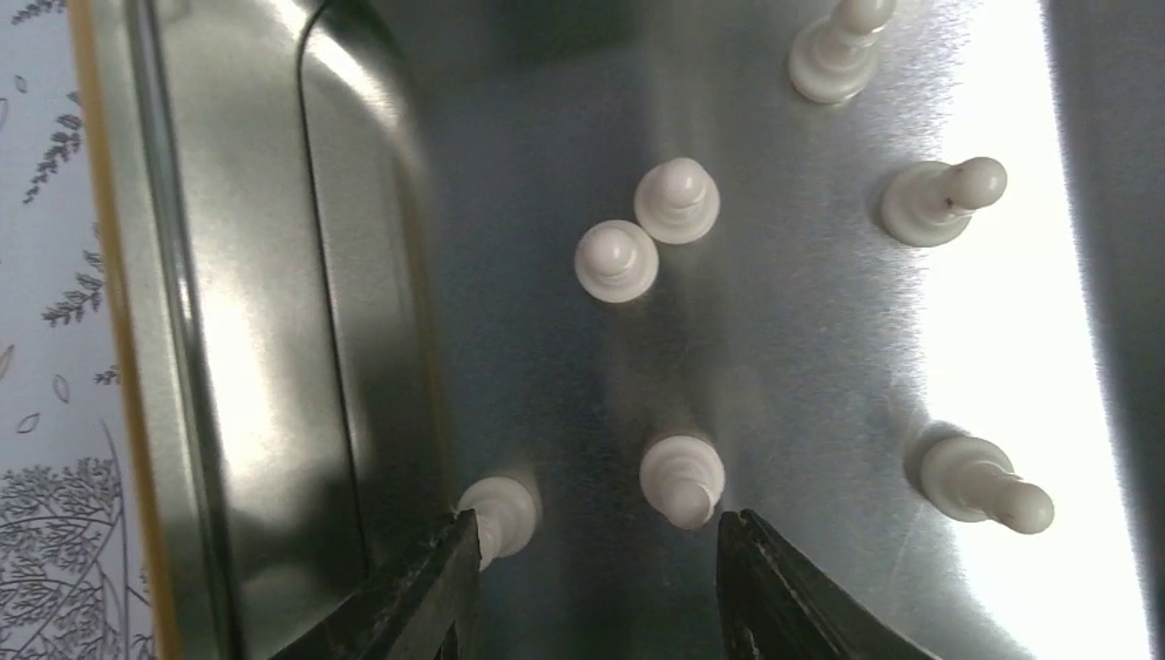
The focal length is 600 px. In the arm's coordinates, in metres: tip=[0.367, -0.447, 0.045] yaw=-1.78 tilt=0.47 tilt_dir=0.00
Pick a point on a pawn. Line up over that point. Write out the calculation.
Pawn: pixel (973, 487)
Where the gripper would land: (610, 500)
Offset right in the image ~ 0.064 m
Offset up in the image ~ 0.005 m
Image right, in the arm's axes = (cos(yaw), sin(yaw)) = (cos(-1.78), sin(-1.78)) = (-0.208, -0.978)
Image up, in the arm's axes = (-sin(yaw), cos(yaw)) = (0.978, -0.208)
Move = offset right * image right + offset up * image up = 0.064 * (-0.208, -0.978) + 0.005 * (0.978, -0.208) = (-0.008, -0.064) m
New position = tip + move = (0.367, -0.447) + (-0.008, -0.064) = (0.359, -0.511) m
Distance to move = sqrt((-0.008)**2 + (-0.064)**2) = 0.064 m
Already lined up (within 0.02 m)? 0.064 >= 0.02, so no
